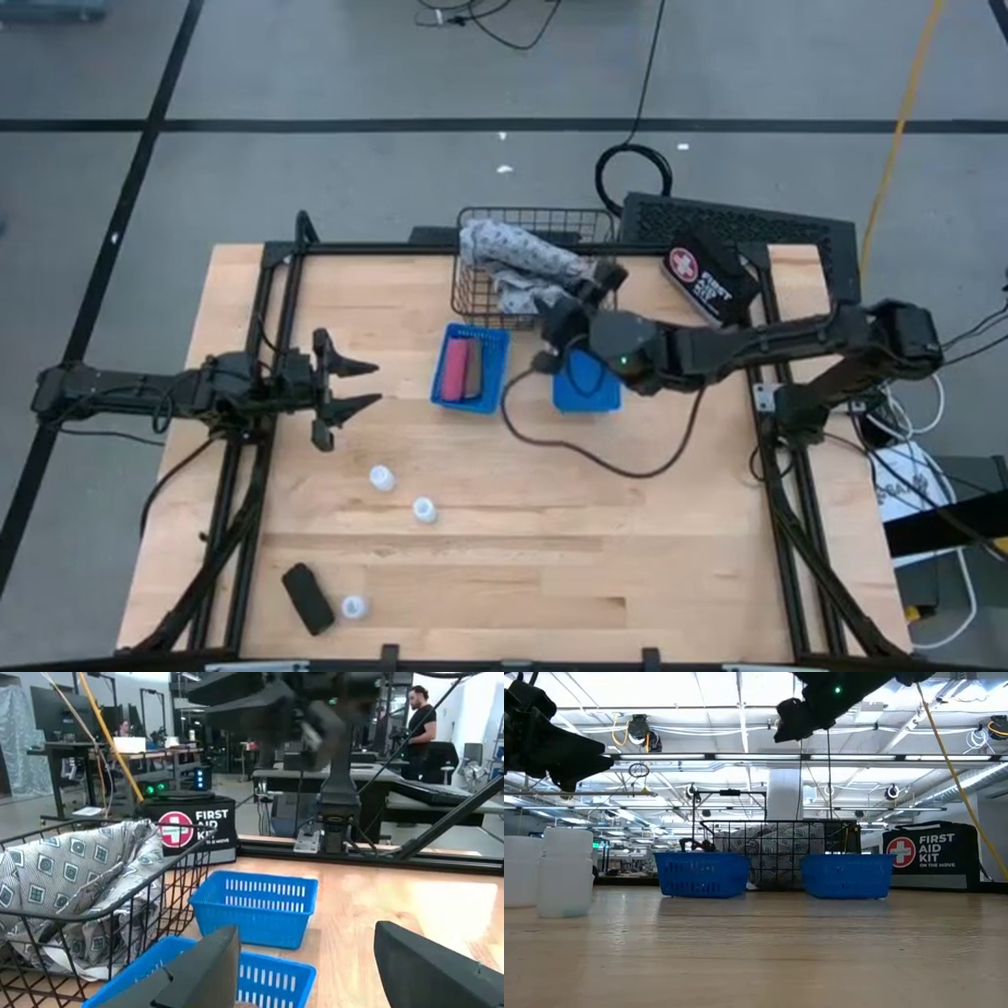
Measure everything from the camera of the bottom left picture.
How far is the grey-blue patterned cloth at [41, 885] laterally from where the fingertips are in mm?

Left 242 mm.

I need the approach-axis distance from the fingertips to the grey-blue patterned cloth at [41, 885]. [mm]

About 225 mm.

